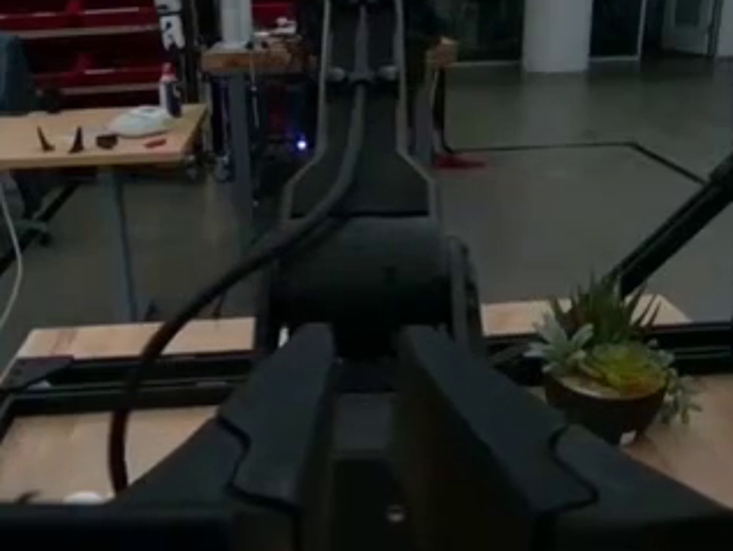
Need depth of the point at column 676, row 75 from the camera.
627.1cm
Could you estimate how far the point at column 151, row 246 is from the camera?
353.2cm
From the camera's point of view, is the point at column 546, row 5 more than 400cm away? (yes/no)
yes
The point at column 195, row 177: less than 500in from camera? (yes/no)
yes
